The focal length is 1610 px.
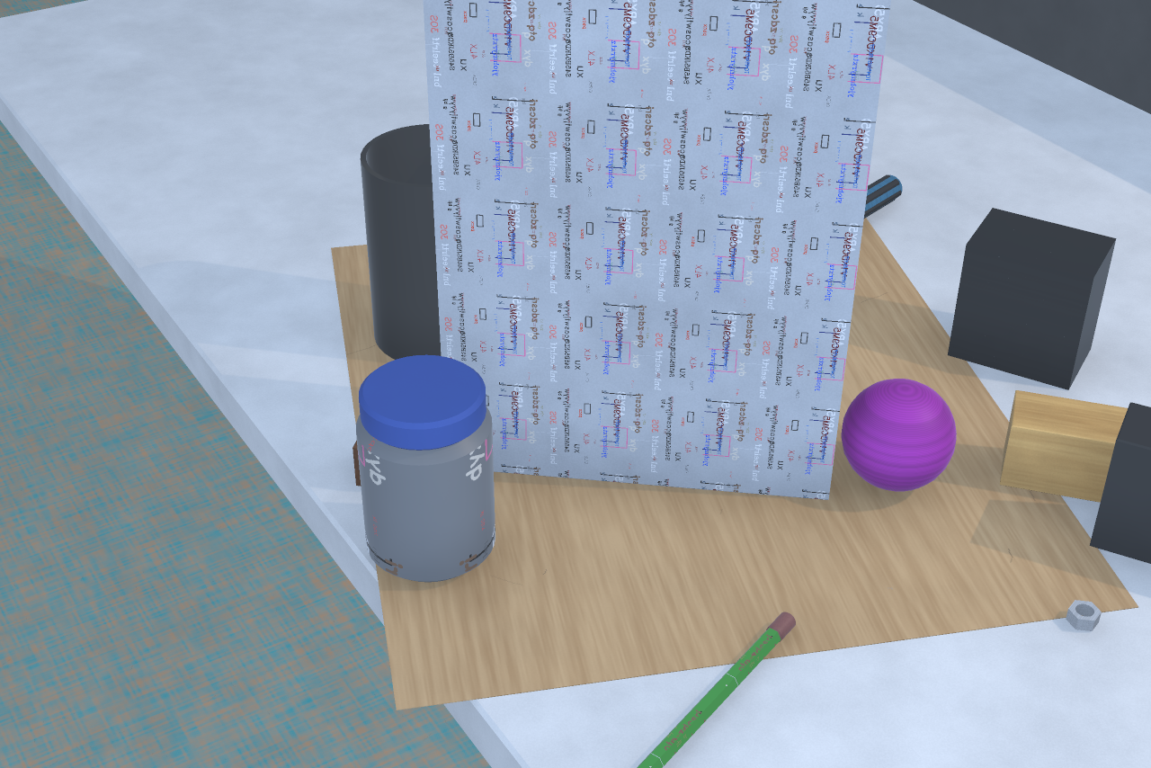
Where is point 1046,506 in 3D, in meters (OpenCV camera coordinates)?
(0.236, 0.062, 0.806)

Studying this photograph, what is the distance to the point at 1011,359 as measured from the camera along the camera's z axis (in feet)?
2.943

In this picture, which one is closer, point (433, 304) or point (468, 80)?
point (468, 80)

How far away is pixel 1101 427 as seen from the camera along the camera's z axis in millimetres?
797

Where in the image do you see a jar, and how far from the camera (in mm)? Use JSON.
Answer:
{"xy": [426, 468], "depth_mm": 711}

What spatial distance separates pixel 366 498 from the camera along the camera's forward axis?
0.740 m

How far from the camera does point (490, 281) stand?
0.759 m

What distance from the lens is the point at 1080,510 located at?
80.4 cm

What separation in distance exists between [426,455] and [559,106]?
0.539ft

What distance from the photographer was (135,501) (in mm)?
1980

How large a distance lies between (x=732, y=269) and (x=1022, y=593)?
0.673 feet

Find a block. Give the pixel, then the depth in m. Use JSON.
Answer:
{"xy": [1030, 297], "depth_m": 0.872}

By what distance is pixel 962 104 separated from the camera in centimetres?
118.9

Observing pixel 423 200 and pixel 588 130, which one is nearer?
pixel 588 130

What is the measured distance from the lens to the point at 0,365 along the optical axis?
2220 mm

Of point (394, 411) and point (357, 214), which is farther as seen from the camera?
point (357, 214)

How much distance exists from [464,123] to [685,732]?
0.924ft

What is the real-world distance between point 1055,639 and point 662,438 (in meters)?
0.208

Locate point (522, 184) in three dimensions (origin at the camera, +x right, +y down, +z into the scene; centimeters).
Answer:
(-2.4, -9.0, 72.7)
